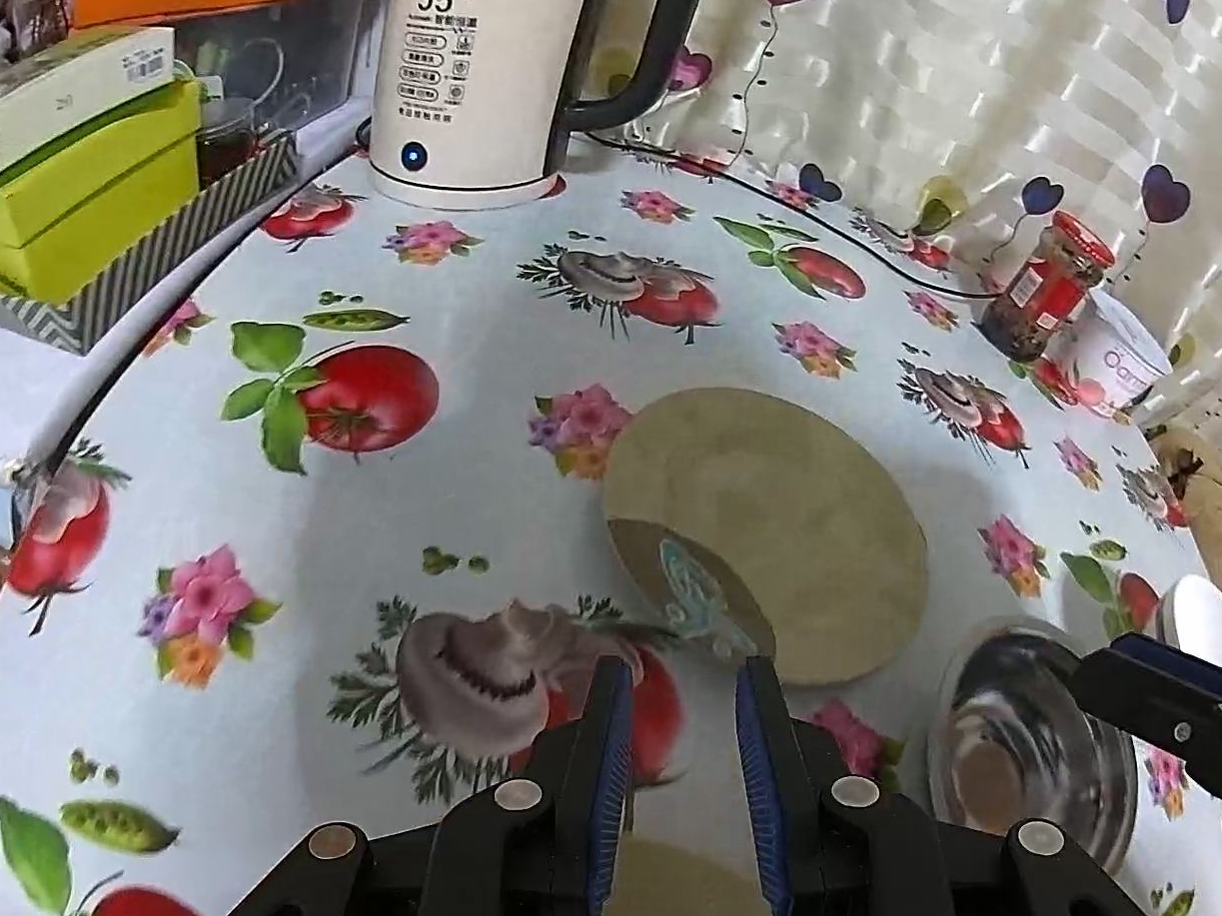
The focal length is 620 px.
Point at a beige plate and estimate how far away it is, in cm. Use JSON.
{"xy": [751, 519], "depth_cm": 26.2}
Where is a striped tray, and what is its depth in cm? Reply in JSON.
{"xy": [274, 172], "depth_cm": 31.1}
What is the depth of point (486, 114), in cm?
30.3
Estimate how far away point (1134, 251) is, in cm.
48.9
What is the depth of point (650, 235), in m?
0.394
